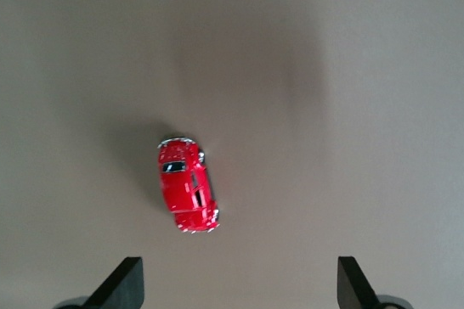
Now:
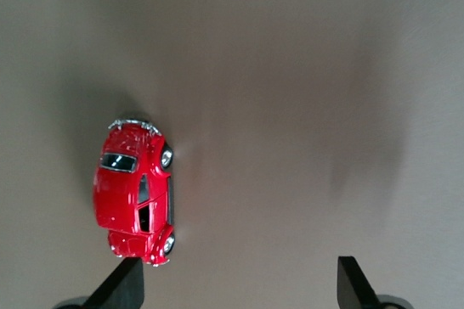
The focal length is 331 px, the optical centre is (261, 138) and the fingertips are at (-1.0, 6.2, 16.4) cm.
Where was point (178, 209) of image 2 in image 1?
[215, 189]
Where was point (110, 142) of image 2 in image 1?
[162, 156]
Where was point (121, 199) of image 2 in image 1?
[181, 190]
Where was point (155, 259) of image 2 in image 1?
[210, 224]
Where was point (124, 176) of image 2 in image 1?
[179, 174]
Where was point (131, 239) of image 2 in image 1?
[192, 215]
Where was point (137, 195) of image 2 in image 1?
[191, 185]
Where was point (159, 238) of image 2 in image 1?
[209, 210]
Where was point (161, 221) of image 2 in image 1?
[208, 198]
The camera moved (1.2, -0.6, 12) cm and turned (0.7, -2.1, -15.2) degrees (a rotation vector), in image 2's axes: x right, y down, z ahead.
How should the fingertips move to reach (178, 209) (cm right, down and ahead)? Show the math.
Same point in image 1: (215, 189)
Lens distortion: small
Corrected for the turn = (215, 189) rotated by (-0.7, 2.1, 15.2) degrees = (215, 181)
Shift in x = 215 - 178 = 37 px
Pixels from centre = 215 - 261 = -46 px
Depth = (focal length * move right - pixels from centre * move ahead) / shift = (331 * 1.2 - (-46) * 12) / 37 = (397.2 - (-552)) / 37 = 949.2 / 37 = 25.7 cm
Right of the camera = (x - centre x) * depth / focal length = (178 - 261) * 25.7 / 331 = -6.4 cm
Down from the camera = (y - centre y) * depth / focal length = (209 - 138) * 25.7 / 331 = 5.5 cm
Offset = (right, down, depth) - fingertips = (-6.4, 5.5, 25.7) - (-1.0, 6.2, 16.4) = (-5.4, -0.7, 9.3) cm
Is that point where the fingertips would close? no
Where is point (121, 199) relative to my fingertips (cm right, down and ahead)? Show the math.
Same point in image 1: (181, 190)
Lens distortion: small
Corrected for the turn = (181, 190) rotated by (-0.7, 2.1, 15.2) degrees = (182, 173)
Shift in x = 182 - 121 = 61 px
Pixels from centre = 182 - 261 = -79 px
Depth = (focal length * move right - pixels from centre * move ahead) / shift = (331 * 1.2 - (-79) * 12) / 61 = (397.2 - (-948)) / 61 = 1345.2 / 61 = 22.1 cm
Right of the camera = (x - centre x) * depth / focal length = (121 - 261) * 22.1 / 331 = -9.3 cm
Down from the camera = (y - centre y) * depth / focal length = (199 - 138) * 22.1 / 331 = 4.1 cm
Offset = (right, down, depth) - fingertips = (-9.3, 4.1, 22.1) - (-1.0, 6.2, 16.4) = (-8.3, -2.1, 5.7) cm
Is that point where the fingertips would close? no
